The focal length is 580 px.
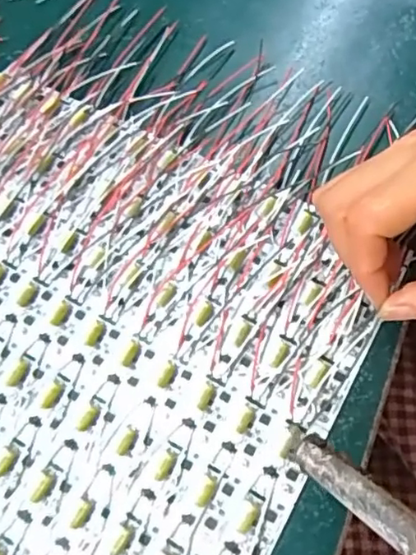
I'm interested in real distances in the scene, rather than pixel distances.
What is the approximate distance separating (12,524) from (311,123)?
0.258 m

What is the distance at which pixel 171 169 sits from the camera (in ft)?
1.133

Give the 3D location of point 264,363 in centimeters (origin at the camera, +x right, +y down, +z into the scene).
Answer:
(3.0, 4.2, 29.4)

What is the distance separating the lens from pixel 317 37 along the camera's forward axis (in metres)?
0.362

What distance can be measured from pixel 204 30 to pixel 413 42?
0.141 m

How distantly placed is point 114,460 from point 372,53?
0.281 m

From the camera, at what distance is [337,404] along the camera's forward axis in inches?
11.08

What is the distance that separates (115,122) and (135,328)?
0.131 meters

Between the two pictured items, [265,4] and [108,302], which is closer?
[108,302]

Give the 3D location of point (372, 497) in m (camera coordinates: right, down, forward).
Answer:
(0.060, 0.078, 0.211)

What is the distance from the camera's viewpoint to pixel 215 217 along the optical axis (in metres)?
0.327

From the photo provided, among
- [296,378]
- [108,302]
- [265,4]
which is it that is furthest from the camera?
[265,4]

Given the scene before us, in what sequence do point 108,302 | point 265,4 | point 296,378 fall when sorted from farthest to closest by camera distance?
point 265,4
point 108,302
point 296,378

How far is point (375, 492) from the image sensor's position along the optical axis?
212 mm

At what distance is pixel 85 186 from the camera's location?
35.0cm

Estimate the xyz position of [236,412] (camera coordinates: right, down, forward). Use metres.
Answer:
(0.016, 0.064, 0.287)

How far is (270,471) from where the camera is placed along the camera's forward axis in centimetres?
27.5

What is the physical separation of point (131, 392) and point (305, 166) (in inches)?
6.09

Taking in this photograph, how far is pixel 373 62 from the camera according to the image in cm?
35.1

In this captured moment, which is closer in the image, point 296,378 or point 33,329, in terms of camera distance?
point 296,378

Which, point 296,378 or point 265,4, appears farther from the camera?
point 265,4

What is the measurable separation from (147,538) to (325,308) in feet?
0.437

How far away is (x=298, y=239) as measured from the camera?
0.312 m
